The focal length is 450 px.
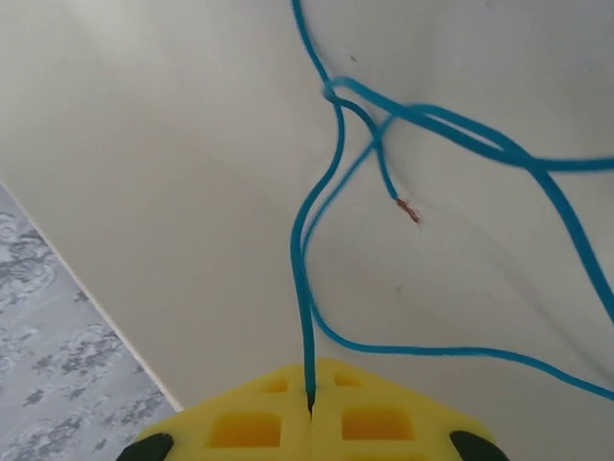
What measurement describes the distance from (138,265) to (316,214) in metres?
0.058

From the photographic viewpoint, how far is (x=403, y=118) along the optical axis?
0.094 meters

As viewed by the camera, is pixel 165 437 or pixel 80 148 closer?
pixel 165 437

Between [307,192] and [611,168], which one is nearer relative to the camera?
[611,168]

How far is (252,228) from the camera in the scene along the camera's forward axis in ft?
0.472

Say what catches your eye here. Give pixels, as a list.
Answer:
- blue cable (302, 260)

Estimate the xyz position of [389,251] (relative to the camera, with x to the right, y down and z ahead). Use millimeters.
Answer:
(23, 6, 124)

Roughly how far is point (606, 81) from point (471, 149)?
26mm

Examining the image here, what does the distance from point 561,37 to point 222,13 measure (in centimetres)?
9.0

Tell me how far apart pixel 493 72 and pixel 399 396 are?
0.190 feet

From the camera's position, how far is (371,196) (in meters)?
0.121

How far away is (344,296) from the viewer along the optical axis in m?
0.129

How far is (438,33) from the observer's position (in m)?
0.079

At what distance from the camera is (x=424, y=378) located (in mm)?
116

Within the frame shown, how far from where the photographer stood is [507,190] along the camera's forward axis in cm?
8.9

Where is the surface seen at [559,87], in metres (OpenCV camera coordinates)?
(0.041, -0.023, 0.070)

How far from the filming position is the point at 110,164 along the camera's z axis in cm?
16.6

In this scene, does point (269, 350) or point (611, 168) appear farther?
point (269, 350)
